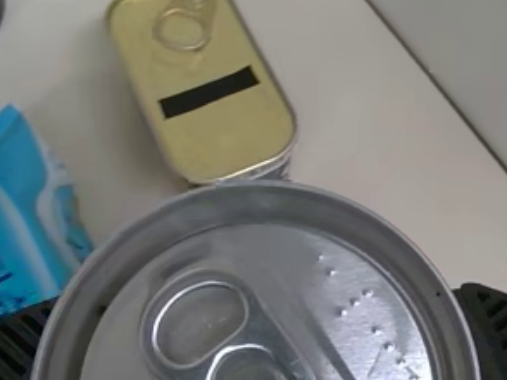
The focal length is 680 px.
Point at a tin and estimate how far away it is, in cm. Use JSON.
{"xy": [216, 111], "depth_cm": 27.9}
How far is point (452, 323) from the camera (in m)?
0.090
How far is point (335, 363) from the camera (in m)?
0.087
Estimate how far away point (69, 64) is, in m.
0.334
